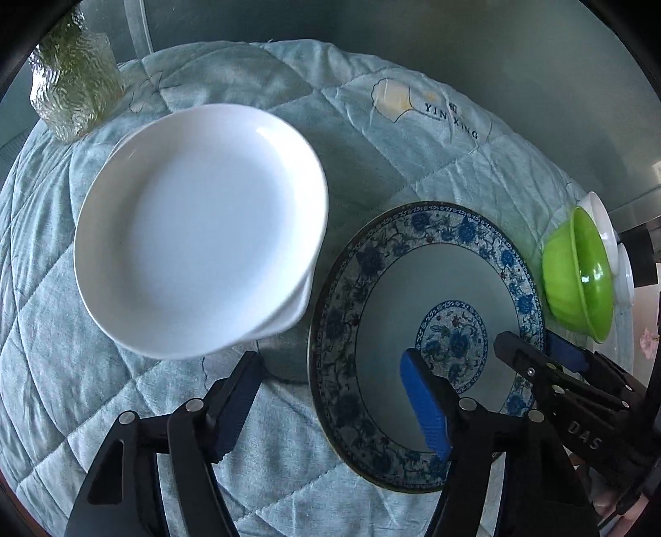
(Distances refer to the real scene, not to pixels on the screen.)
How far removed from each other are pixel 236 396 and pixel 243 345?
0.042 metres

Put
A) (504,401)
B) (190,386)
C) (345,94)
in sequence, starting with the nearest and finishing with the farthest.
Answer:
(190,386), (504,401), (345,94)

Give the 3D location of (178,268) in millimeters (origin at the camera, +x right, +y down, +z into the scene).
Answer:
(-82, -10, 120)

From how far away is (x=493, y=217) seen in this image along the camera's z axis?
0.177 metres

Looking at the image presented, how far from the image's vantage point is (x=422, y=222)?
13.5 centimetres

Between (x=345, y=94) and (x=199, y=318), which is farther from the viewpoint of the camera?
(x=345, y=94)

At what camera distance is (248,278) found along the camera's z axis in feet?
0.403

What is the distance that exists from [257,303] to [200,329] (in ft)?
0.106

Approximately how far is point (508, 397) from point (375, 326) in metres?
0.112

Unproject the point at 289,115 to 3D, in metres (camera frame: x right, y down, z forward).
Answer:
(-0.030, -0.126, 0.153)

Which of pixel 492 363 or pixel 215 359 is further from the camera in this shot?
pixel 492 363

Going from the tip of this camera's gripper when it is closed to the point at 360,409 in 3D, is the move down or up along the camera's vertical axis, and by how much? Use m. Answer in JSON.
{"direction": "down", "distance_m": 0.025}

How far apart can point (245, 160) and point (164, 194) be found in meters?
0.055

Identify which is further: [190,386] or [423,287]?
[423,287]

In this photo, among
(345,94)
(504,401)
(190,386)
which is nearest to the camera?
(190,386)

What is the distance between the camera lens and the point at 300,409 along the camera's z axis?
4.71 inches

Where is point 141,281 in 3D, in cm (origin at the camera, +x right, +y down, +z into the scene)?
(-10.5, -0.4, 11.3)

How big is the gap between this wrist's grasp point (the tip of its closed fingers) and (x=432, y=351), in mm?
58

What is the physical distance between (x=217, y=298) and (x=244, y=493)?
110 millimetres

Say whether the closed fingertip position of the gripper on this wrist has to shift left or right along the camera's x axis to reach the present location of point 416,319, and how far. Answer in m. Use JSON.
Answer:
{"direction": "right", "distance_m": 0.047}

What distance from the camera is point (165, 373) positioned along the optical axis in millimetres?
107

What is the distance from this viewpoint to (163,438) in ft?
0.182

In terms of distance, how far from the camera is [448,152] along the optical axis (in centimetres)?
17.0

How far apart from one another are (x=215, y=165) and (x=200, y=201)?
25mm

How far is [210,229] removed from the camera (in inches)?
4.99

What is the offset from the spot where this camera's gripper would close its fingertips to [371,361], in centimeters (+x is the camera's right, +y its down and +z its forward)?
(2.1, 0.2, -0.8)

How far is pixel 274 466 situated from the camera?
109mm
